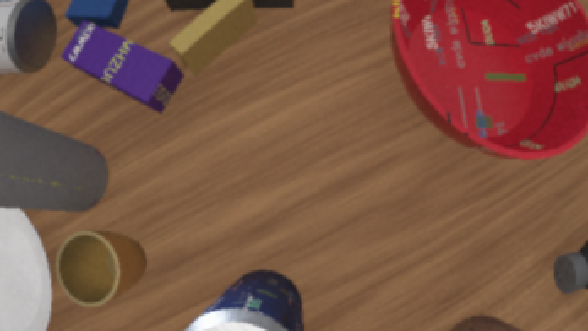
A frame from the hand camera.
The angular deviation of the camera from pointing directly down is 8 degrees.
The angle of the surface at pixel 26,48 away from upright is 0 degrees.
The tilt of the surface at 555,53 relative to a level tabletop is 67 degrees.
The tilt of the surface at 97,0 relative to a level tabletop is 0 degrees.
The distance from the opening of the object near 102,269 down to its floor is 0.058 metres.
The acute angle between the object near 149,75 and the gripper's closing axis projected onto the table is 30 degrees.
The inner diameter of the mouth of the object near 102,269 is 0.042 metres.
